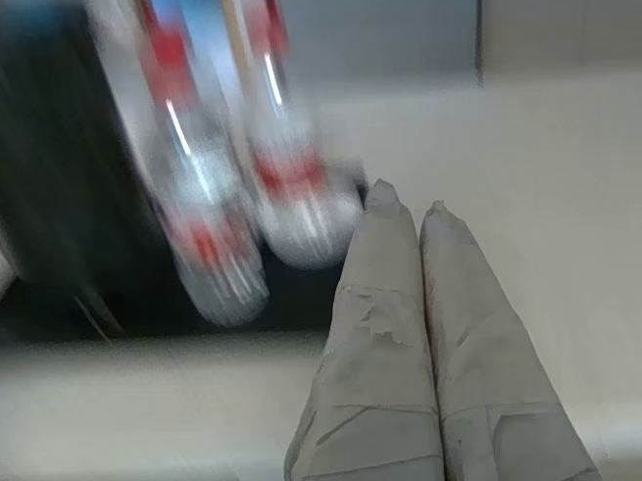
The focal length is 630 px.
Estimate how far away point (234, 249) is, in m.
0.522
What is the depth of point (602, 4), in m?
1.961
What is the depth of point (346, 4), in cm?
183.0
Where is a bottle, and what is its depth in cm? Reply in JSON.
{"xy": [196, 177], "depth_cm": 49.1}
